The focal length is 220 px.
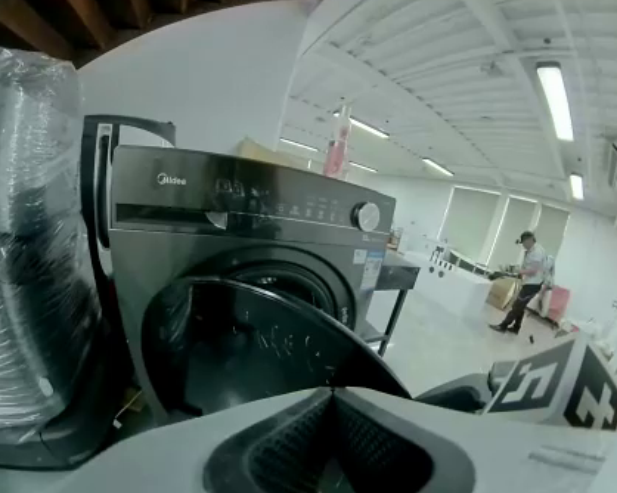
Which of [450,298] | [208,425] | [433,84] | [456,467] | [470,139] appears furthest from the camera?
[470,139]

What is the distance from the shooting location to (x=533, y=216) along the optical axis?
12.201ft

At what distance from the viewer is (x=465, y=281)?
2.76 meters

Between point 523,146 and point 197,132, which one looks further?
point 523,146

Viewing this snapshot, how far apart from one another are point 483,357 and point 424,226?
443.7 cm

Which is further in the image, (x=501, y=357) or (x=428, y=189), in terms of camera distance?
(x=428, y=189)

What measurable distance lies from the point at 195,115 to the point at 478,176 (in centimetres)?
595.5

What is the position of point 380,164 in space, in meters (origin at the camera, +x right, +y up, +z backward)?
(1.840, 2.202, -5.637)

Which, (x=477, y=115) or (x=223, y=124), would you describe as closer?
(x=223, y=124)

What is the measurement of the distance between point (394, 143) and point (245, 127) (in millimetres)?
4106

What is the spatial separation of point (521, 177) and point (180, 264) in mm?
5940

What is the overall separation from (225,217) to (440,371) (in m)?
2.04

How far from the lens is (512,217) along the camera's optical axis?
4.12 m

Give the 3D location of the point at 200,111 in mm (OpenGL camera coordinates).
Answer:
(-765, 959, -1423)

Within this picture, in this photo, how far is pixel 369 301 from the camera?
58.1 centimetres

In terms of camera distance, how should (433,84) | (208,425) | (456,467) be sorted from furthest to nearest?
1. (433,84)
2. (208,425)
3. (456,467)

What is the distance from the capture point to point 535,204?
12.173 ft

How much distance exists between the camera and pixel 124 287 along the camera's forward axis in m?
0.34

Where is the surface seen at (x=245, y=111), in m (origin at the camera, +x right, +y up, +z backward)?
(-0.478, 1.019, -1.576)

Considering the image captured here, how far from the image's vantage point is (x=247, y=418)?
0.07 m

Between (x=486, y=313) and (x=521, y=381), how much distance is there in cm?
422.7

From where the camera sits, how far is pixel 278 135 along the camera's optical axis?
1760 millimetres

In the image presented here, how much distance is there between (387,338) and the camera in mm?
1327
